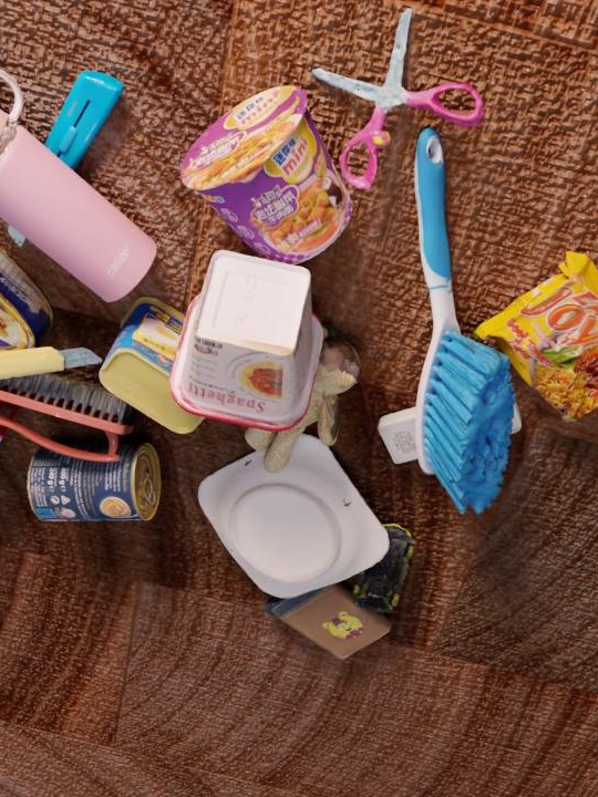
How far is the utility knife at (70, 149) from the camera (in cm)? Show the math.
Opposite edges: (106, 73), (13, 241)
True span across the view ≈ 15.5 cm
Span in pixels = √((106 - 13)² + (241 - 73)²) = 192 px
Focal length ≈ 1020 px
Depth = focal length · true span / span in pixels = 1020 · 15.5 / 192 = 82.3 cm
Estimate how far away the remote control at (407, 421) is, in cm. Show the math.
Opposite edges: (383, 442), (517, 406)
True span across the view ≈ 12.6 cm
Span in pixels = √((517 - 383)² + (442 - 406)²) = 139 px
Depth = focal length · true span / span in pixels = 1020 · 12.6 / 139 = 92.5 cm
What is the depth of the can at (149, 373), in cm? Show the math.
Opposite edges: (104, 359), (203, 418)
True span across the view ≈ 10.2 cm
Span in pixels = √((203 - 104)² + (418 - 359)²) = 115 px
Depth = focal length · true span / span in pixels = 1020 · 10.2 / 115 = 90.5 cm
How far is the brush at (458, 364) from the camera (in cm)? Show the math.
Opposite edges: (436, 131), (431, 474)
True span across the view ≈ 27.7 cm
Span in pixels = √((436 - 431)² + (474 - 131)²) = 343 px
Depth = focal length · true span / span in pixels = 1020 · 27.7 / 343 = 82.4 cm
